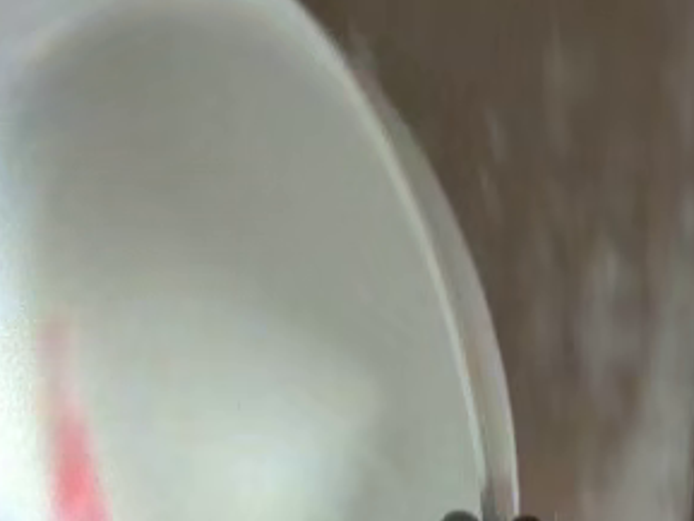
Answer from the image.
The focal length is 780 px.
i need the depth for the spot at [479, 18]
From the look of it, the spot at [479, 18] is 0.205 metres from the camera.

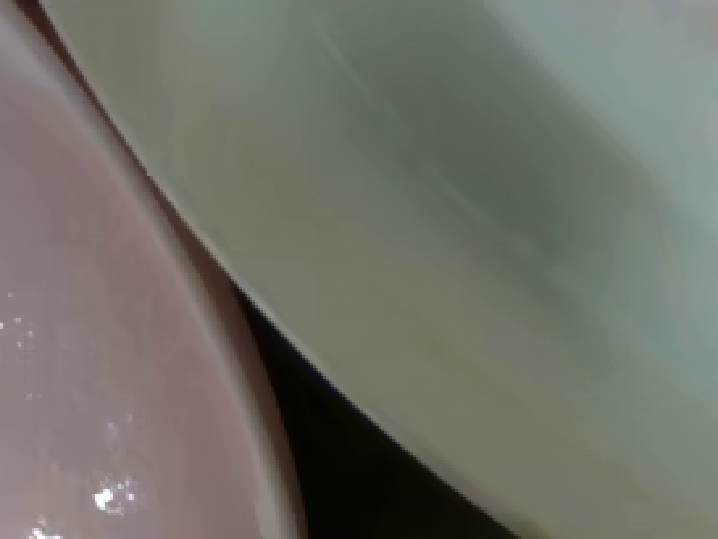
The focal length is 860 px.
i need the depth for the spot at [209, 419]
From the look of it, the spot at [209, 419] is 0.098 metres from the camera.

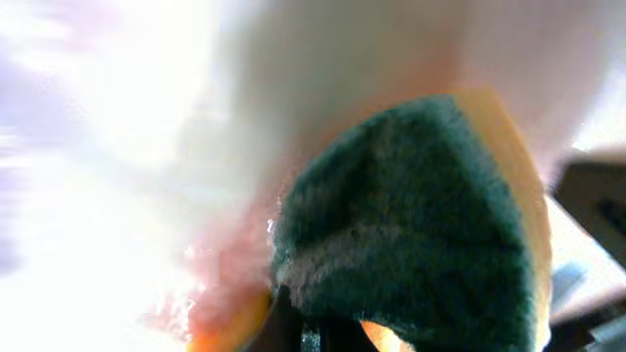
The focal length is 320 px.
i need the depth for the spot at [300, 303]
From the look of it, the spot at [300, 303] is 0.075 metres from the camera.

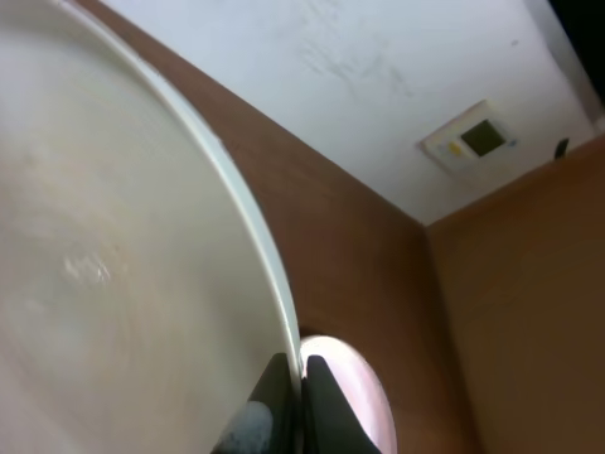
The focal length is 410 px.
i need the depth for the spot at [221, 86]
From the look of it, the spot at [221, 86] is 0.619 metres from the camera.

